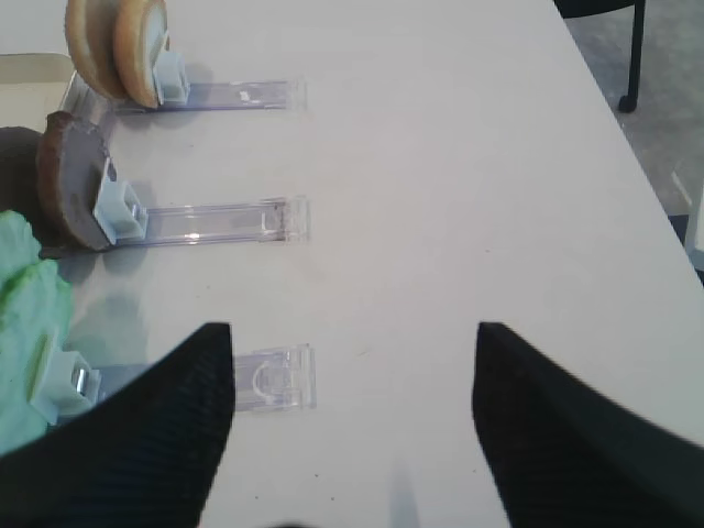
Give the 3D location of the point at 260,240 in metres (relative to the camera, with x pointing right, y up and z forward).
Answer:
(-0.071, 0.005, 0.401)

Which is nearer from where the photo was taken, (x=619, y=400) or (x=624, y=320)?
(x=619, y=400)

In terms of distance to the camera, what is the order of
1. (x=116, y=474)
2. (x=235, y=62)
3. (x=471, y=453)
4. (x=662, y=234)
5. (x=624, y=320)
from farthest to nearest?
(x=235, y=62) → (x=662, y=234) → (x=624, y=320) → (x=471, y=453) → (x=116, y=474)

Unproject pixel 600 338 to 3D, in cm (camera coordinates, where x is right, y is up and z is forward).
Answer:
(16.2, -6.0, 35.7)

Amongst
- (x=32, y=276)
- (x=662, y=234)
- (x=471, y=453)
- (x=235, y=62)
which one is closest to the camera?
(x=32, y=276)

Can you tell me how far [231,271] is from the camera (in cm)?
38.6

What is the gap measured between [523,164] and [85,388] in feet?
1.173

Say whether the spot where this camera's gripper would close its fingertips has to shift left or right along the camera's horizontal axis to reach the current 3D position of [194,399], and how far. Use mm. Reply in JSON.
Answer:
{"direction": "left", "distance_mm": 28}

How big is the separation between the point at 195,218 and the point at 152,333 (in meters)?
0.098

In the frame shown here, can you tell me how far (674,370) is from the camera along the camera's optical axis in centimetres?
34.3

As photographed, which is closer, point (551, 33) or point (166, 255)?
point (166, 255)

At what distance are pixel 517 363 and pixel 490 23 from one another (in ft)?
1.801

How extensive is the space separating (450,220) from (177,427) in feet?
1.132

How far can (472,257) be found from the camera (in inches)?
15.48

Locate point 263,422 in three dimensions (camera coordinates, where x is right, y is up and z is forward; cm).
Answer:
(-5.5, -10.5, 32.2)

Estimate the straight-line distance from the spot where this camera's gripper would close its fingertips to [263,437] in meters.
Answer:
0.220

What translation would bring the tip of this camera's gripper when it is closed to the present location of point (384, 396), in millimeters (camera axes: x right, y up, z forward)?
(19, -67, 210)

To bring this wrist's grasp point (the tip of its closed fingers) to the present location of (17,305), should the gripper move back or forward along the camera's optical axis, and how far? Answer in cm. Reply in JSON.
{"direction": "forward", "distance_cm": 13.0}

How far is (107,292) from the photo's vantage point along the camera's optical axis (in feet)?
1.228

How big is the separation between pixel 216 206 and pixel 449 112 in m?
0.223

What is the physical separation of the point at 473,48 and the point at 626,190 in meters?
0.213

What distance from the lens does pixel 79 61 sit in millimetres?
407

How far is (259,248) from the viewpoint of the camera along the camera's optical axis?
39.7 cm

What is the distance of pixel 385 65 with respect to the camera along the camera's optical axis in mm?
524

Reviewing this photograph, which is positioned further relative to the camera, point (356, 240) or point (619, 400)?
point (356, 240)

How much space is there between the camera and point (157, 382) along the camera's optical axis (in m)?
0.089

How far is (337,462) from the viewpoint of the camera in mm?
309
